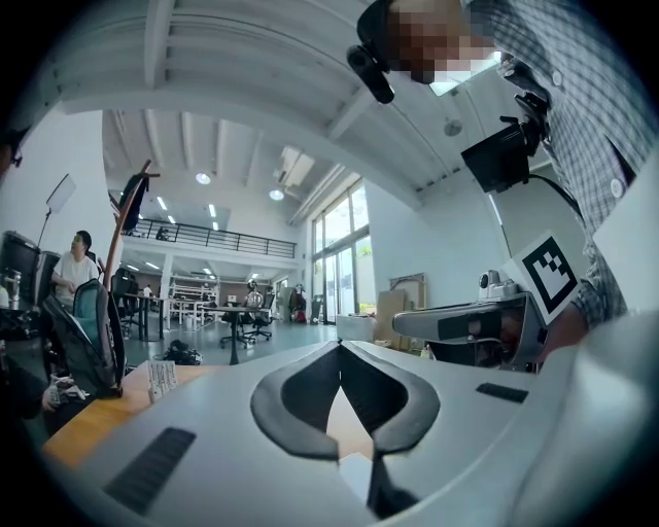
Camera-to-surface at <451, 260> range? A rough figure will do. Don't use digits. Two hundred three centimetres.
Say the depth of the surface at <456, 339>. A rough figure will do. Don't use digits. Eleven centimetres.
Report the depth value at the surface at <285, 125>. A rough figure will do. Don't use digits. One hundred fourteen centimetres.
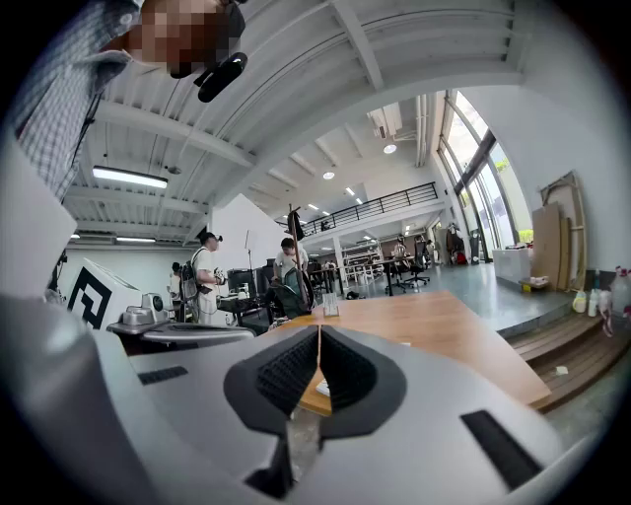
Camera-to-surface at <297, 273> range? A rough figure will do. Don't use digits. One hundred twenty-one centimetres.
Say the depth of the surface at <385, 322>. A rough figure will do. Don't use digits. Sixty-four centimetres.
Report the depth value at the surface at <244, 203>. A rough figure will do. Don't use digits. Three hundred seventy-six centimetres.
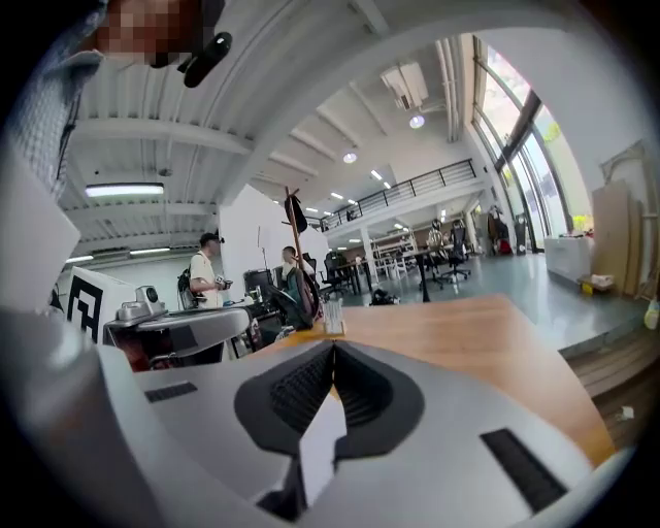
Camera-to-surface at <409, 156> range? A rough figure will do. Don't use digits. Four hundred fifty centimetres.
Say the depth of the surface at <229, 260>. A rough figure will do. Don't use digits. Two hundred sixty-seven centimetres.
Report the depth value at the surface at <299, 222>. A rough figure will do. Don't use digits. One hundred sixteen centimetres.
